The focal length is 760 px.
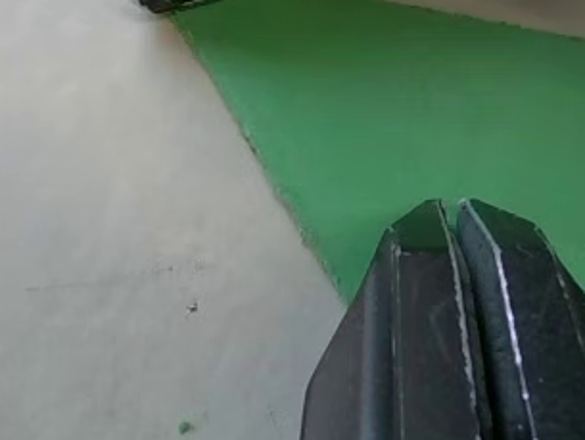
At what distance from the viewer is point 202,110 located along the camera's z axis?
11.6 centimetres

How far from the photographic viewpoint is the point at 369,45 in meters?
0.118

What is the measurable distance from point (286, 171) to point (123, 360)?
3.3 centimetres

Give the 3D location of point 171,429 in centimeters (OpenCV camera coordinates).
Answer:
(-1.4, 2.5, 9.6)

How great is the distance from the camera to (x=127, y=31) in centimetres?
12.4

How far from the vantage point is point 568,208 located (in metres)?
0.102

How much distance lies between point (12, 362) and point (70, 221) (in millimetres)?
20

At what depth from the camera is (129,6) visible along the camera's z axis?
0.415ft

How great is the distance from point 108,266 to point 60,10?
4.7 centimetres

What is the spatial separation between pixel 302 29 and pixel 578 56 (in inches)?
1.74

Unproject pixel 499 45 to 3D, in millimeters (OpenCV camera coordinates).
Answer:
(33, -28, 116)

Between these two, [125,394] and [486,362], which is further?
[125,394]

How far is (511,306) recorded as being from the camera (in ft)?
0.225

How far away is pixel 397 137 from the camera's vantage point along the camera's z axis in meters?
0.110

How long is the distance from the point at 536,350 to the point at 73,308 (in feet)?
0.210

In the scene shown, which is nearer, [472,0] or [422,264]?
[422,264]

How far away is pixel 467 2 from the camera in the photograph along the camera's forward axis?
120mm

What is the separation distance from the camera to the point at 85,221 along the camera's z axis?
110 millimetres

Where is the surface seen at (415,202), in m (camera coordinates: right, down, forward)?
(0.017, -0.002, 0.105)

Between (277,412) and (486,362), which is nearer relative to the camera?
(486,362)

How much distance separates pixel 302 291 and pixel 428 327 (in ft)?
0.119
